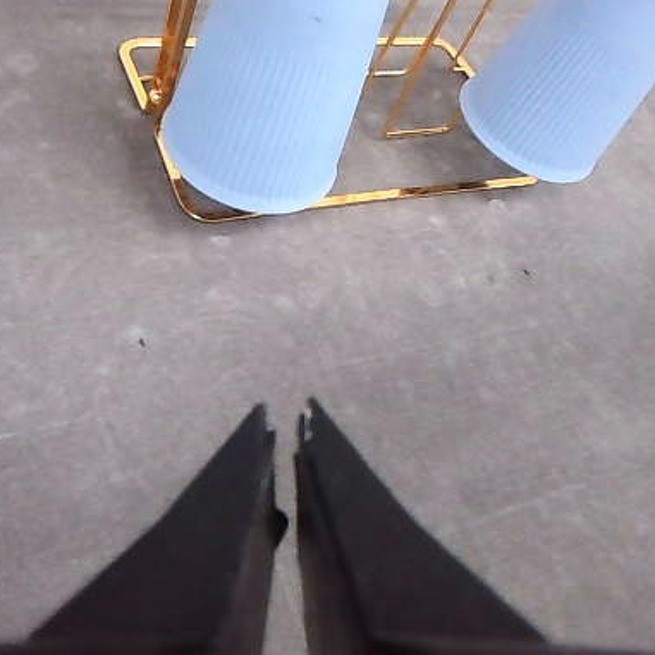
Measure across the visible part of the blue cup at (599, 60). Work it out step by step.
True size ≈ 6.8 cm
Edge pixels: (539, 5), (642, 99)
Size in the image = √((642 − 539)² + (99 − 5)²) = 139 px
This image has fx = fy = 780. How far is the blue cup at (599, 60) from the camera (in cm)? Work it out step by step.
Distance from the camera = focal length × true size / size in the image = 780 × 6.8 / 139 = 38.2 cm
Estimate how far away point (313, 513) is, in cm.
9.5
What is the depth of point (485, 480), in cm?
34.0
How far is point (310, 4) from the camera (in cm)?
27.8
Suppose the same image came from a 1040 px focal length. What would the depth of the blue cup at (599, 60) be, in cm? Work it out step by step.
Distance from the camera = focal length × true size / size in the image = 1040 × 6.8 / 139 = 50.9 cm
